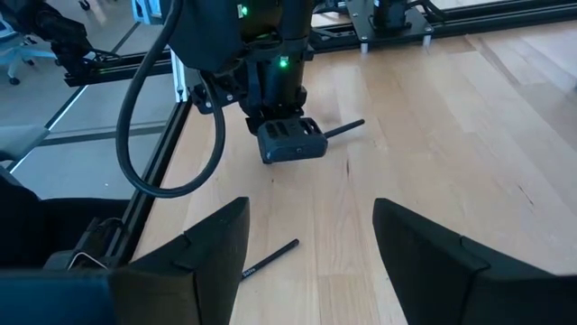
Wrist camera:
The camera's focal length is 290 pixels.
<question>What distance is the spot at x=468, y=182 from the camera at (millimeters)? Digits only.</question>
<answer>301</answer>
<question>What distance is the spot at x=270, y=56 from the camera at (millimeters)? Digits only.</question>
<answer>237</answer>
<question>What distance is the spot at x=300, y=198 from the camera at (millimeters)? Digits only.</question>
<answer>319</answer>
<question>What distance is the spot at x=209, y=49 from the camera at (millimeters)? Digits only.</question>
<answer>192</answer>
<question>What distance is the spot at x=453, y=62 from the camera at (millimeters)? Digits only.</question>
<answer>454</answer>
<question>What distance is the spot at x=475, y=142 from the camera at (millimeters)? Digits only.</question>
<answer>338</answer>
